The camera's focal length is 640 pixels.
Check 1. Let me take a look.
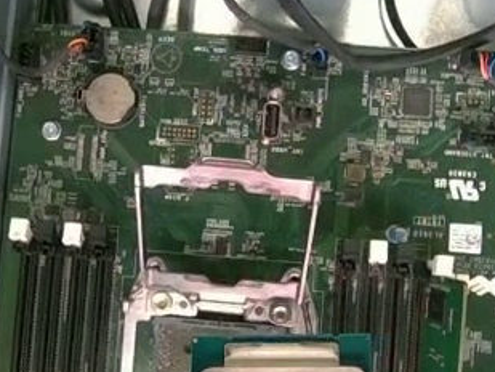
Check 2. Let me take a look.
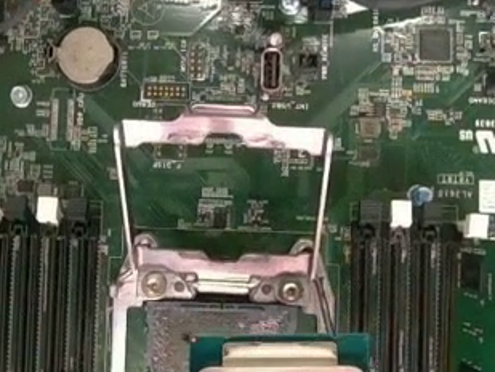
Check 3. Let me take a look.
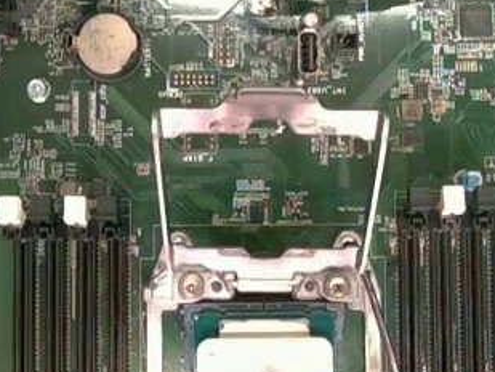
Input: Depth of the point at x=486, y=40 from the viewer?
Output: 21.1 cm.
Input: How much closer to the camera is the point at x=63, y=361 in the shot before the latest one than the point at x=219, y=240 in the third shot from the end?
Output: 3.4 cm.
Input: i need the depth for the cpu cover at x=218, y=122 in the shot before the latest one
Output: 22.1 cm.
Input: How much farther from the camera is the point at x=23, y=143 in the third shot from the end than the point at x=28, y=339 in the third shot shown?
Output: 5.3 cm.
